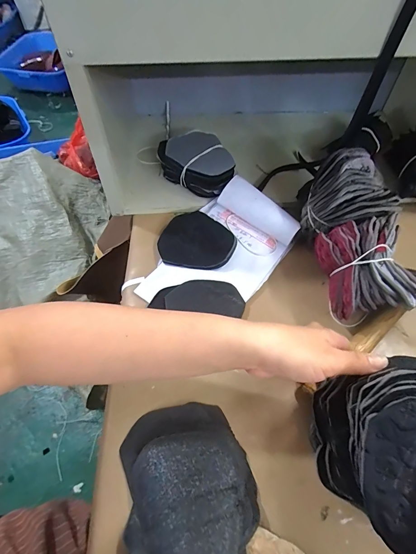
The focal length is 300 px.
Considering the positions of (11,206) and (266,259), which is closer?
(266,259)

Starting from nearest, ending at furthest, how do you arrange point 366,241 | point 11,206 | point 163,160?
1. point 366,241
2. point 163,160
3. point 11,206

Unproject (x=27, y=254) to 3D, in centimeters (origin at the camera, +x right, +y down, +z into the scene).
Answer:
(-44.8, -5.6, 74.6)

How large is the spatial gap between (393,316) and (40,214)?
0.800 metres

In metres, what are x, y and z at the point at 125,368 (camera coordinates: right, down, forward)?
(-0.071, 0.079, 0.258)

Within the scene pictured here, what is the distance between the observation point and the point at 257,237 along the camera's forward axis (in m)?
0.444

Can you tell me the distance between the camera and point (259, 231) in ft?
1.470

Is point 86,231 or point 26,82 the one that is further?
point 26,82

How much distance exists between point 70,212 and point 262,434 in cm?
72.3

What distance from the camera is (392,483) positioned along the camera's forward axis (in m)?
0.210

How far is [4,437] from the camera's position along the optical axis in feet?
2.948

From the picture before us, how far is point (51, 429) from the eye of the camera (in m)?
0.912

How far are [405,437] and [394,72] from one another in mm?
649

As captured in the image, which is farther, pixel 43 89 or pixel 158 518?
pixel 43 89

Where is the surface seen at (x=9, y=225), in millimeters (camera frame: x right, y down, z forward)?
(-504, -132, 764)

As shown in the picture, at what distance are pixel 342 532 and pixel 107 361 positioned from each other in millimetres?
261

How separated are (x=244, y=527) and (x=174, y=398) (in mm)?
127

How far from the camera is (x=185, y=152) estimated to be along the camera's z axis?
465mm

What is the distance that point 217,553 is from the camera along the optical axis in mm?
232

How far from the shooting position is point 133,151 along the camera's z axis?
56.6 centimetres

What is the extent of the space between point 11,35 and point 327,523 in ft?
9.059

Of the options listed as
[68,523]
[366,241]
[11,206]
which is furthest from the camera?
[11,206]

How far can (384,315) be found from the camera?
1.199ft
